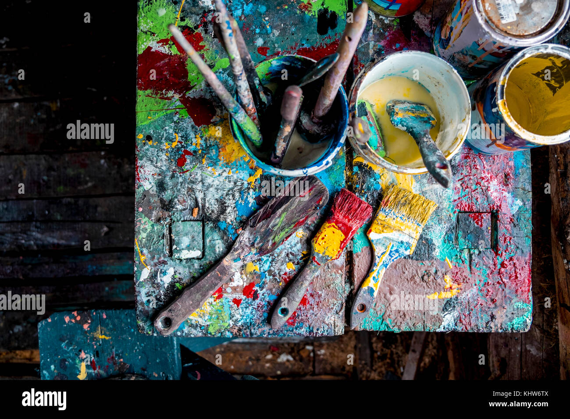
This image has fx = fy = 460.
Relative to the camera, the paintbrush at (248, 246) sits at a depth of 24.5 in.
Relative to the camera, point (460, 200) sits at a depth of 25.5 in.
Relative to the camera, the yellow bristle paintbrush at (390, 241) sits at a depth of 24.8 in.
Relative to the camera, the paint can with yellow paint at (403, 87) sits at a depth of 24.4 in.
